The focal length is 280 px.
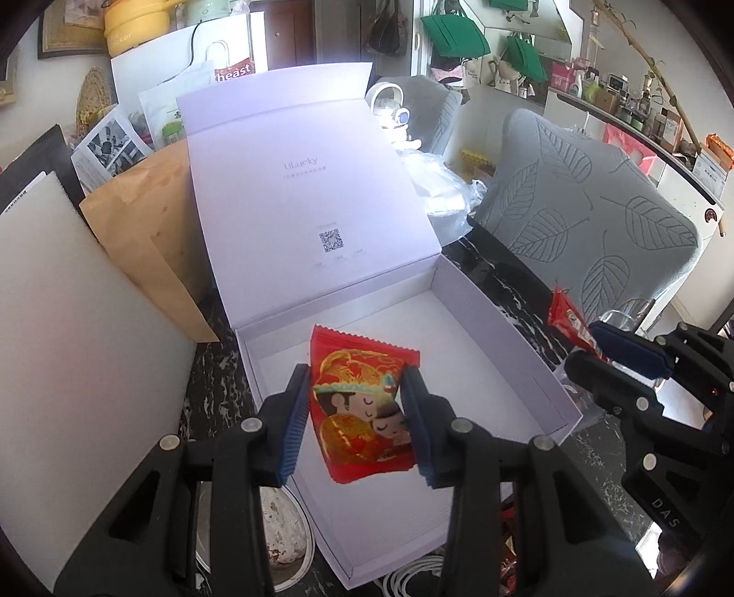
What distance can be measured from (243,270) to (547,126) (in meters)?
0.570

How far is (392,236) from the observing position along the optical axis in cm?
27.6

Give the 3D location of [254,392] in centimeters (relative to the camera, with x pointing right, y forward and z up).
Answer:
(-7.8, 19.6, -7.4)

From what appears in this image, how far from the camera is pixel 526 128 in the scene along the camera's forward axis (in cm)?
39.2

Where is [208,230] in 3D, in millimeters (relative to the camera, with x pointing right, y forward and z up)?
(-137, 229, 59)

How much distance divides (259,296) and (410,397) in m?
0.178

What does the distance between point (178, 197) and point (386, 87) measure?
379 millimetres

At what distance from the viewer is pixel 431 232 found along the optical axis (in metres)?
0.290

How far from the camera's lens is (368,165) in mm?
281

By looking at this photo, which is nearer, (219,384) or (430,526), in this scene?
(430,526)

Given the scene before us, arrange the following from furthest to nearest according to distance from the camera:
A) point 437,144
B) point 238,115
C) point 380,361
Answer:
point 437,144 → point 238,115 → point 380,361

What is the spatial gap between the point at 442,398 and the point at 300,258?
0.190 meters

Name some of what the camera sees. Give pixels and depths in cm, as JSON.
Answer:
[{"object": "red snack packet", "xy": [363, 404], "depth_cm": 9.9}, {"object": "open white box", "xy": [505, 331], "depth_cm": 23.6}]

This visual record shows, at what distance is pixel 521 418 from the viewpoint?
221 millimetres

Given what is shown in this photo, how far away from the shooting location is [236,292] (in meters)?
0.230

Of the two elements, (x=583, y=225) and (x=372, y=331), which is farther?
(x=583, y=225)

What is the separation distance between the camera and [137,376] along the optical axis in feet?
0.605

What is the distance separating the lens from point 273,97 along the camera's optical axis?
9.75 inches
